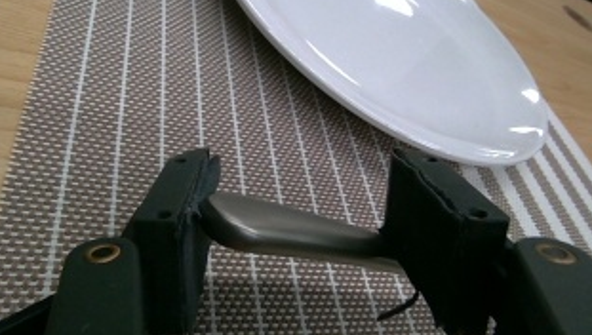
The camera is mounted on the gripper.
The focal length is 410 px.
The segment joining point (570,170) and the mat at pixel (98,73) has a length of 26 cm.
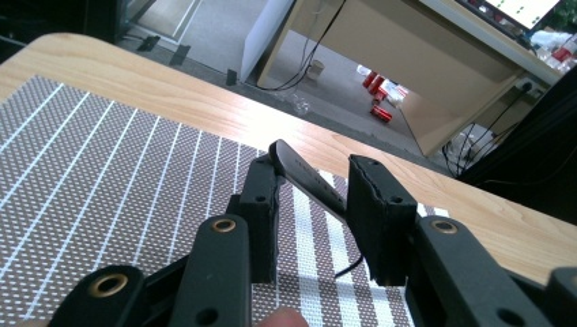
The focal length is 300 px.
The segment joining point (124,214) and point (504,119) has a length of 206 cm.
